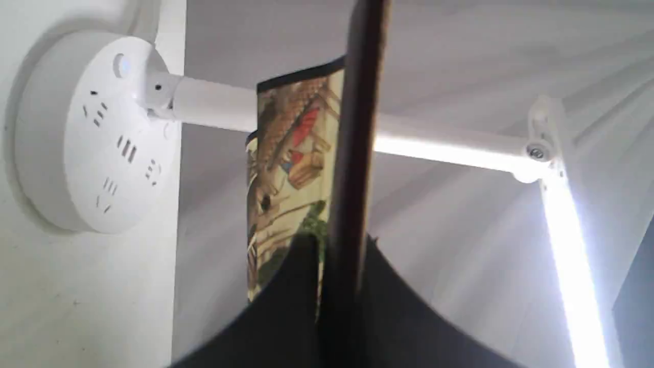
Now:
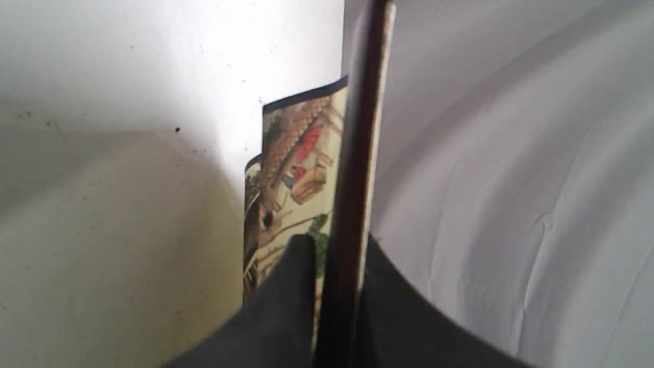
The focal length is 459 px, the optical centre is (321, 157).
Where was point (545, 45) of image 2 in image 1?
[398, 192]
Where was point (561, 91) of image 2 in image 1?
[414, 230]
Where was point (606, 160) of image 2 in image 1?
[456, 291]
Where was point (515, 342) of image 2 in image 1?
out of view
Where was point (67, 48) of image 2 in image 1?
out of view
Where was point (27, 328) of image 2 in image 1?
out of view
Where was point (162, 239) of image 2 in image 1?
out of view
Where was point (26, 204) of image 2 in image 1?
out of view
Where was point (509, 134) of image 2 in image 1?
hidden
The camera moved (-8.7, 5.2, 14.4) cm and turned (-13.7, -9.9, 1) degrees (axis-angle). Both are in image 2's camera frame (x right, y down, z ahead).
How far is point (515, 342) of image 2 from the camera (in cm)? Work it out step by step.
Same point in image 1: out of view, so can't triangulate
Depth by eye ≈ 140.1 cm
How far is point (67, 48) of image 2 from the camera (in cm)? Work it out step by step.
Same point in image 1: out of view, so can't triangulate
Depth by eye ≈ 12.0 cm
